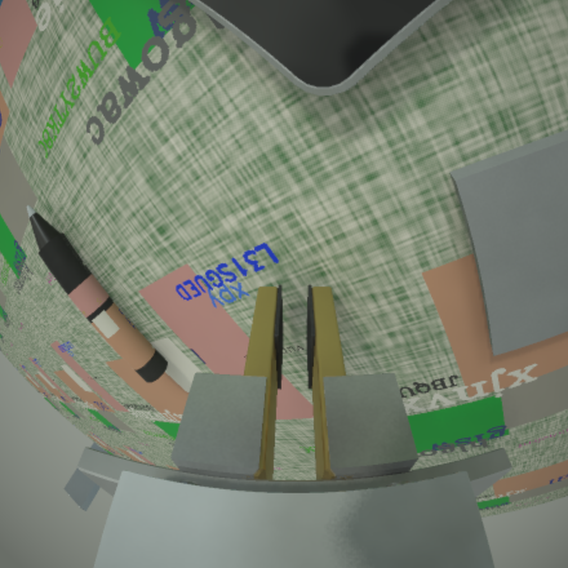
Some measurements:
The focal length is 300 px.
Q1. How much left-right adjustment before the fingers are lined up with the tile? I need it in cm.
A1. 7.4 centimeters to the right

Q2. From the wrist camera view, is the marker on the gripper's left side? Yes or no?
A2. yes

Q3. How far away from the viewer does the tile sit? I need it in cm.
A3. ~6.1 centimeters

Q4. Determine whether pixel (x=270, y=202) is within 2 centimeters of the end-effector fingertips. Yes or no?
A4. no

